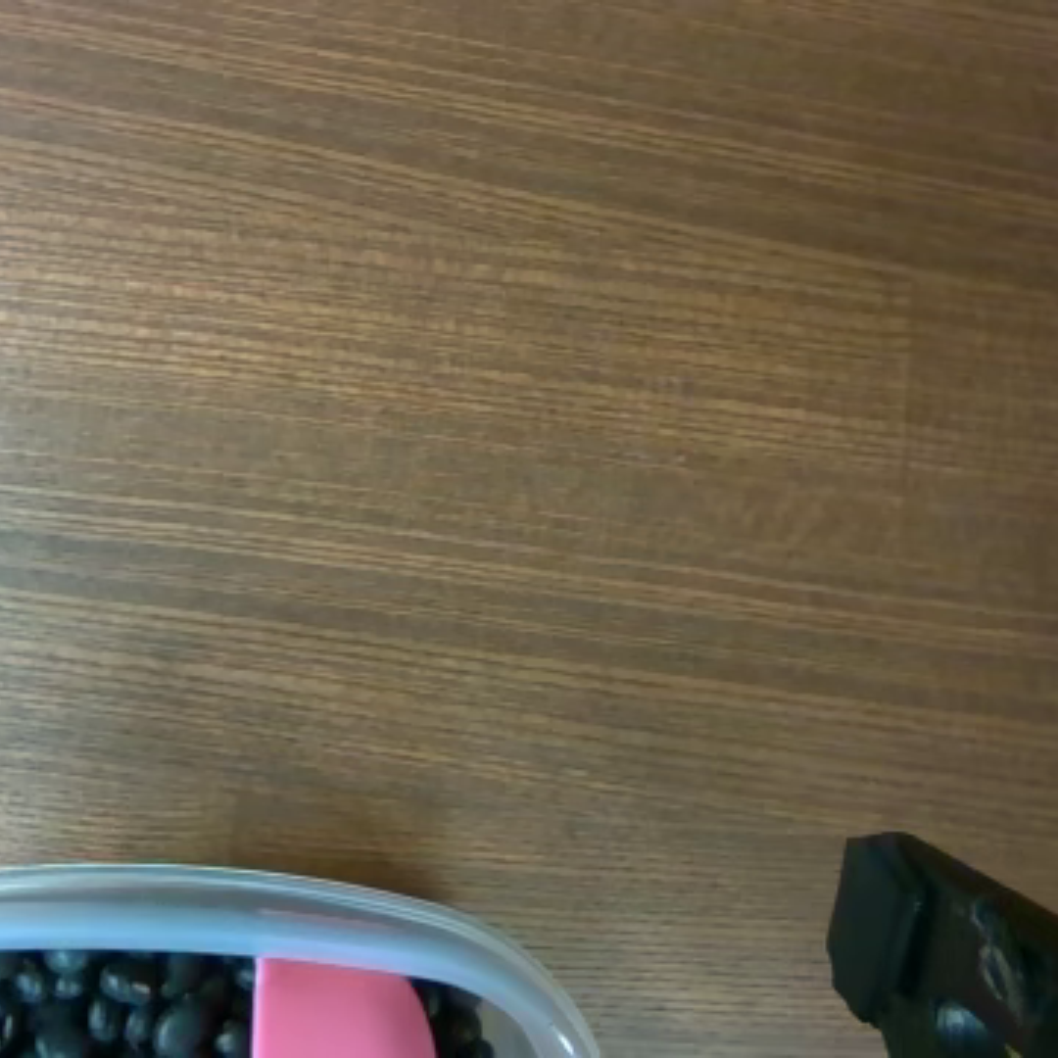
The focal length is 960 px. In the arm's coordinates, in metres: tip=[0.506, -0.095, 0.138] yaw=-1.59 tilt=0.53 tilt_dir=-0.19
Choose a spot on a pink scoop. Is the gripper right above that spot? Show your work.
Pink scoop: pixel (336, 1012)
Spot straight below the gripper: (346, 718)
Offset right in the image: about -0.003 m
Offset up in the image: about -0.046 m
Image right, in the arm's axes = (cos(yaw), sin(yaw)) = (cos(-1.59), sin(-1.59)) = (-0.019, -1.000)
Image up, in the arm's axes = (-sin(yaw), cos(yaw)) = (1.000, -0.019)
Move = offset right * image right + offset up * image up = -0.003 * (-0.019, -1.000) + (-0.046) * (1.000, -0.019) = (-0.046, 0.004) m
Goal = tip + move = (0.506, -0.095) + (-0.046, 0.004) = (0.460, -0.091) m
Distance to move = sqrt((-0.046)^2 + 0.004^2) = 0.046 m
Lined up (within 0.02 m)? 0.046 >= 0.02, so no
